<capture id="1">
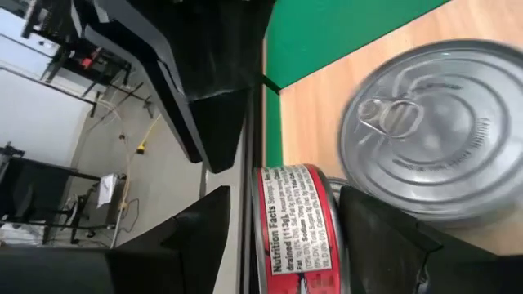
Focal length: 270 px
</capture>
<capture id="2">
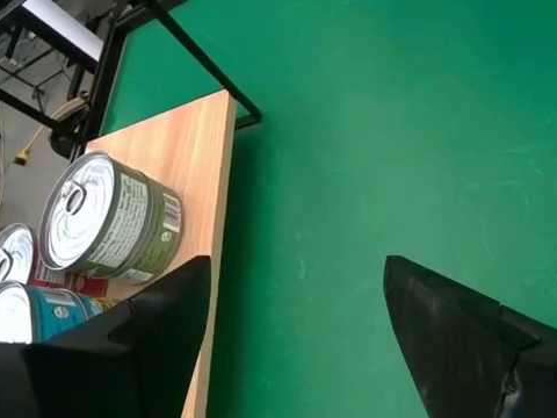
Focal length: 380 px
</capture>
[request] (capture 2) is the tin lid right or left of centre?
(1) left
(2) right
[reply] 1
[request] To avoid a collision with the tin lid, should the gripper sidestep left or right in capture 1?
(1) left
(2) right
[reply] 1
